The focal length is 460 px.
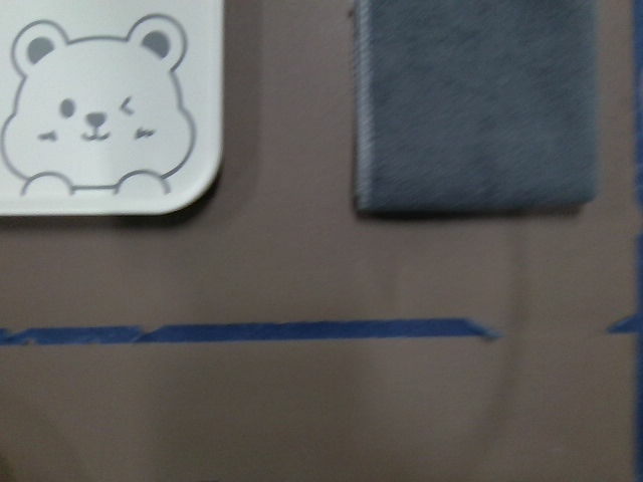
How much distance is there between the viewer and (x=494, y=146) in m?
0.235

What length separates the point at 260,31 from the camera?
0.827 feet

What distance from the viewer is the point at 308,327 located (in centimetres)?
25.1

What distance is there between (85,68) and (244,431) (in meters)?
0.218

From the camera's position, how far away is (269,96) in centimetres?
25.2

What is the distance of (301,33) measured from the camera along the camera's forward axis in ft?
0.822

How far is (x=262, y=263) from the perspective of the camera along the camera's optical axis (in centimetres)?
25.3

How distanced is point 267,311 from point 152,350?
68 mm

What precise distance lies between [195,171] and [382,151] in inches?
3.96

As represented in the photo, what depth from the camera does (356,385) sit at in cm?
24.9

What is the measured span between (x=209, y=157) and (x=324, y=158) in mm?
62

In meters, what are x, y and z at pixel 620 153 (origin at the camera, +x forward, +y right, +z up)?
(0.239, 0.154, 0.045)

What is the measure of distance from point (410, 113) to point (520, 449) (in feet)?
0.605

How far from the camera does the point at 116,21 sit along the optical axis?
0.256 metres

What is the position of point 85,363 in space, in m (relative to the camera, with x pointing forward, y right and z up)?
(0.259, -0.132, -0.069)

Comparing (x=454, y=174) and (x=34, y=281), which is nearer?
(x=454, y=174)

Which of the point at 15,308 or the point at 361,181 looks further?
the point at 15,308

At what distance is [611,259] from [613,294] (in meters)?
0.018

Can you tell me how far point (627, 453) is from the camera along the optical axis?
24.0 centimetres

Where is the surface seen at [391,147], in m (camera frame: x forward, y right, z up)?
(0.237, 0.035, 0.047)
